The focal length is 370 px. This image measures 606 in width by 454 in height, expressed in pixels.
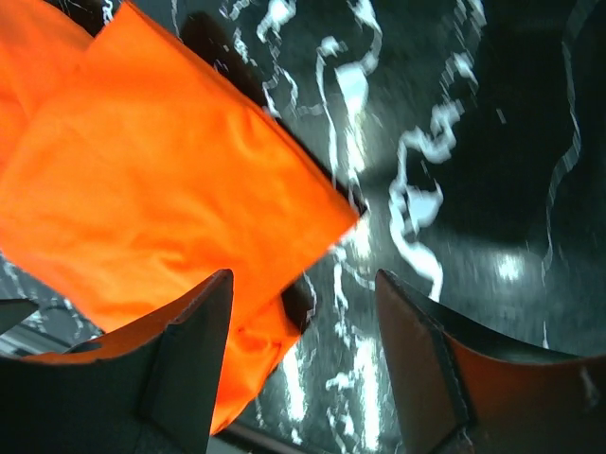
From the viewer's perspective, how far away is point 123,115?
0.183 m

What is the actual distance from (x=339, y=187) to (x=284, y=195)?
0.029 meters

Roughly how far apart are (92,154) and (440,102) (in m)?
0.173

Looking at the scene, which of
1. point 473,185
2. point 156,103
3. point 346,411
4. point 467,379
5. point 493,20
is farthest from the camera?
point 346,411

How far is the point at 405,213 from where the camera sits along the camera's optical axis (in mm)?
173

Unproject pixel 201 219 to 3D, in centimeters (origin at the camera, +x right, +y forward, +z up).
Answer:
(-6.0, 21.1, 0.6)

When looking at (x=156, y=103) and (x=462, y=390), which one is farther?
(x=156, y=103)

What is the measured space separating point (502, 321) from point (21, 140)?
25.5cm

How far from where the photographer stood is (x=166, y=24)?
19.7cm

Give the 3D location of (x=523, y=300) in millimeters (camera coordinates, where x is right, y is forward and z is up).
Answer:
(96, 163, -31)

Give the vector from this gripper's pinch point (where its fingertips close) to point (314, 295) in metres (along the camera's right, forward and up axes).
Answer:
(0.007, 0.071, -0.019)

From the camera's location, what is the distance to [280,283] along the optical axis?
210 mm

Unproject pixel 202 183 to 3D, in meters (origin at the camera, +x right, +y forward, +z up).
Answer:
(-0.057, 0.202, 0.026)

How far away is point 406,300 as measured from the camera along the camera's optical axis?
0.108m

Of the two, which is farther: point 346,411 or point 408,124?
point 346,411

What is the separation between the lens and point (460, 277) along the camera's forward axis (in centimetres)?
17.3

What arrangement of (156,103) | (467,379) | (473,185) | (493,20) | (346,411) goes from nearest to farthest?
(467,379) < (493,20) < (473,185) < (156,103) < (346,411)

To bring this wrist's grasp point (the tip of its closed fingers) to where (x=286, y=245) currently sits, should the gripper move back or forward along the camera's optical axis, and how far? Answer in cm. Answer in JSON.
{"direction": "forward", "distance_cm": 5.4}

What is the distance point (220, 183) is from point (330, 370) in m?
0.136

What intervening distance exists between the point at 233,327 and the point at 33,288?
334 millimetres

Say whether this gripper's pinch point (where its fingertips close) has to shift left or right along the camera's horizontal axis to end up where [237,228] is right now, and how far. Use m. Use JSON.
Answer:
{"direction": "left", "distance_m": 0.037}

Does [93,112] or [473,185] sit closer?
[473,185]

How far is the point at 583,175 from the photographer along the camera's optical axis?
0.443 ft

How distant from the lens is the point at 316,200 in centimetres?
18.5

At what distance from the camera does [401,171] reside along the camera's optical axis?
0.167 metres

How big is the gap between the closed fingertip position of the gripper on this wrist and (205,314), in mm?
49

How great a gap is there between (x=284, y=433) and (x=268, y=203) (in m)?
0.198
